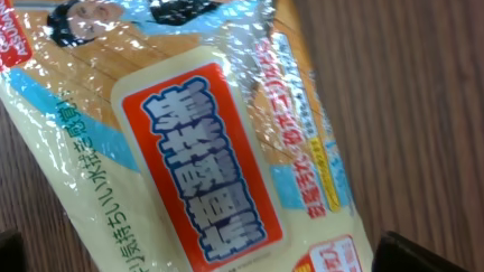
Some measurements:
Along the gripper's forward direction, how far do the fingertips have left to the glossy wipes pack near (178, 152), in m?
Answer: Around 0.059 metres
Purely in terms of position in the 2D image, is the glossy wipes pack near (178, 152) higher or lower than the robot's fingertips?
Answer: Higher
